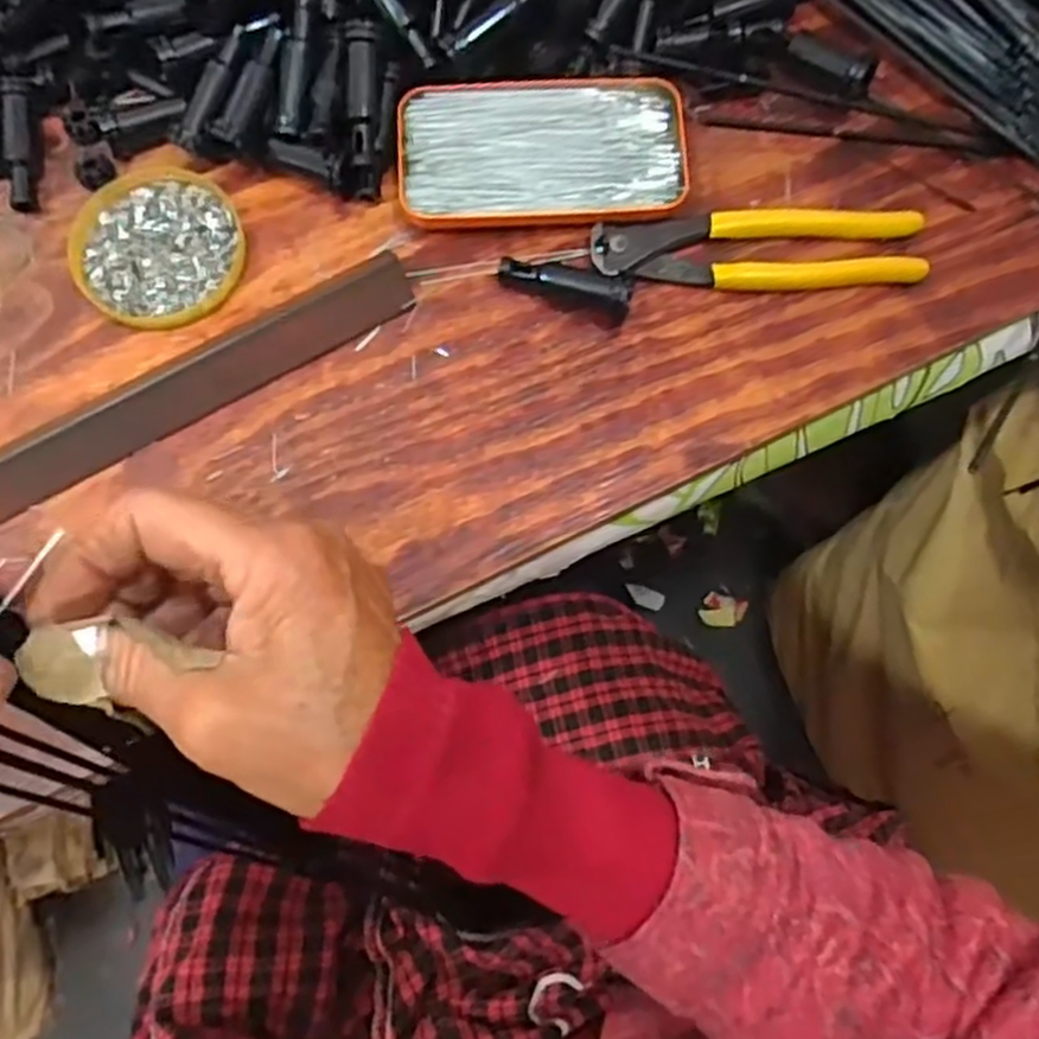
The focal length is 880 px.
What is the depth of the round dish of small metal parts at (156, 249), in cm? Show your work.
Edges: (66, 249), (246, 249)
Physical size ≈ 9.1 cm
Size in pixels = 246 − 66 = 180 px
Depth = focal length × physical size / size in pixels = 880 × 9.1 / 180 = 44.5 cm
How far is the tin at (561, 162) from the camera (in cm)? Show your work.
Edges: (397, 159), (687, 146)
Physical size ≈ 14.9 cm
Size in pixels = √((687 − 397)² + (159 − 146)²) = 290 px
Depth = focal length × physical size / size in pixels = 880 × 14.9 / 290 = 45.2 cm
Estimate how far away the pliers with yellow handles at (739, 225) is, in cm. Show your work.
Edges: (590, 262), (928, 262)
Physical size ≈ 17.0 cm
Size in pixels = 928 − 590 = 338 px
Depth = focal length × physical size / size in pixels = 880 × 17.0 / 338 = 44.3 cm
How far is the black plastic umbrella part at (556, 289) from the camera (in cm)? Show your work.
Edges: (500, 260), (629, 306)
Physical size ≈ 6.7 cm
Size in pixels = √((629 − 500)² + (306 − 260)²) = 137 px
Depth = focal length × physical size / size in pixels = 880 × 6.7 / 137 = 43.0 cm
